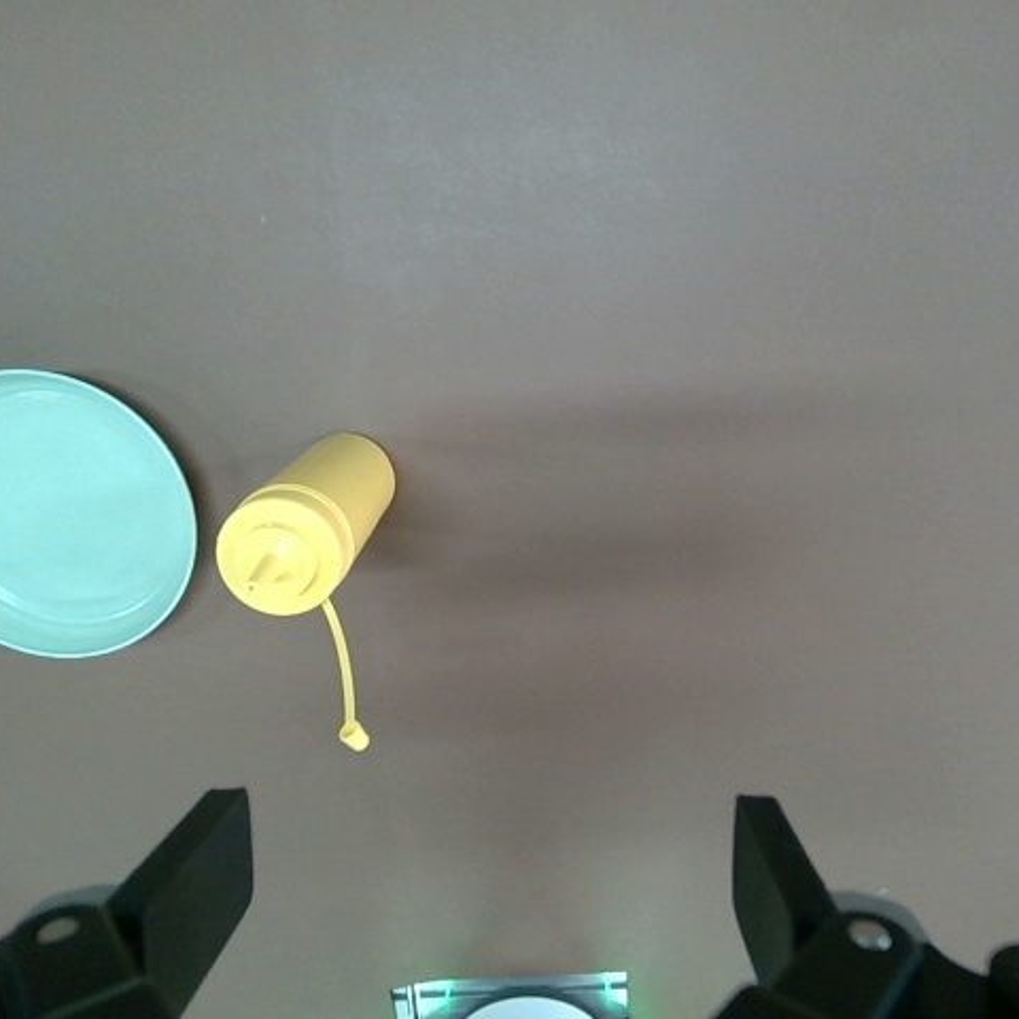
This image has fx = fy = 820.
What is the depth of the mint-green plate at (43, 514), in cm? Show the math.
Actual size ≈ 19.7 cm
Edges: (42, 372), (42, 654)
Size in pixels = 654 − 372 = 282 px
Distance = focal length × actual size / size in pixels = 820 × 19.7 / 282 = 57.3 cm
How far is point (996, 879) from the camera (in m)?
0.665
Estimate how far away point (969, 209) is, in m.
0.518
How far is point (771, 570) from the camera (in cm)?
58.5
